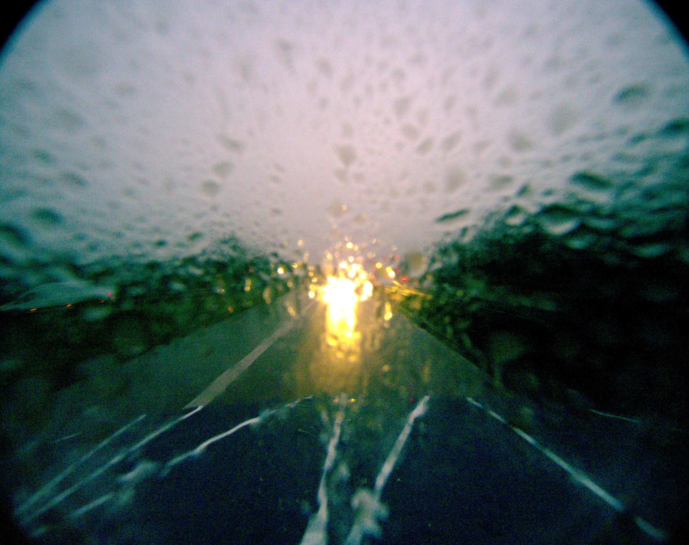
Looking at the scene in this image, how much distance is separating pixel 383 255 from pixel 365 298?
42.3 ft

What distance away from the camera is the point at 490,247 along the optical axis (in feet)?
120

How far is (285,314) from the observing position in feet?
33.8

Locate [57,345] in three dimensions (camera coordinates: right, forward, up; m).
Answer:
(-7.74, 6.48, -1.89)

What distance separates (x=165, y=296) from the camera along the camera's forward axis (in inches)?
1093

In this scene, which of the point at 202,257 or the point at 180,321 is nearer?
the point at 180,321

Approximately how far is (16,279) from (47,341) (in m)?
33.6

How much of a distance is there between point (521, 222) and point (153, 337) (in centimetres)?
4379

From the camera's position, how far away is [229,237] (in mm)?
42348

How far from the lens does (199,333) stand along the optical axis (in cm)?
748

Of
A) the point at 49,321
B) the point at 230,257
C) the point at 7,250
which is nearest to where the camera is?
the point at 49,321

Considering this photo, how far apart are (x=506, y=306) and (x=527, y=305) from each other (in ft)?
3.33

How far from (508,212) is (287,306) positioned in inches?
1742

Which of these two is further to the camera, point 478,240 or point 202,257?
point 202,257

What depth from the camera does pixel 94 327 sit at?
32.0ft

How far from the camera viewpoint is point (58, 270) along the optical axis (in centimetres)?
2786

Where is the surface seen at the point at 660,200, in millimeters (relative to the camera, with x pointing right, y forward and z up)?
(24405, 18747, 5747)

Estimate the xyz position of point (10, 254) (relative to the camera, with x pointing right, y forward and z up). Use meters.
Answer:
(-34.72, 25.07, 2.16)

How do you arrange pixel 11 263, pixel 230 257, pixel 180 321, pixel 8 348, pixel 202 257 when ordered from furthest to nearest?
1. pixel 230 257
2. pixel 202 257
3. pixel 11 263
4. pixel 180 321
5. pixel 8 348

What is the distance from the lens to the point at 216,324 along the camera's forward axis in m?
8.84

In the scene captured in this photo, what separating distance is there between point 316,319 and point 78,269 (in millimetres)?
36967

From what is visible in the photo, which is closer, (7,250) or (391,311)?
(391,311)

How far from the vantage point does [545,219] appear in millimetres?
31991
